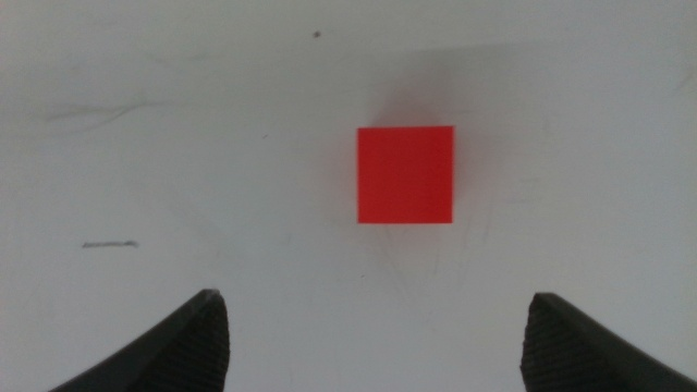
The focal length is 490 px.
Distance of the red cube seen at x=405, y=175 from the lens?
=> I'd say 0.25 metres.
Next, the distance between the white table seen at x=164, y=163 and the spot at pixel x=499, y=73.
=> Around 0.21 metres, point to point.
Estimate the distance between the camera and the white table seen at x=164, y=163.
=> Somewhere near 0.32 metres.
How far into the scene is the spot at pixel x=341, y=157, counting from the camera?
=> The depth is 0.30 metres.
Compute the depth of the spot at pixel x=524, y=327 in camera coordinates.
=> Approximately 0.30 metres.
In three-dimensional space, how far apart are the red cube seen at x=405, y=175 and the spot at pixel x=261, y=28?
=> My estimate is 0.13 metres.
Quick one: depth of the spot at pixel x=499, y=73?
=> Roughly 0.29 metres from the viewpoint.
Distance of the spot at pixel x=263, y=359 from the lens?
=> About 0.32 metres.
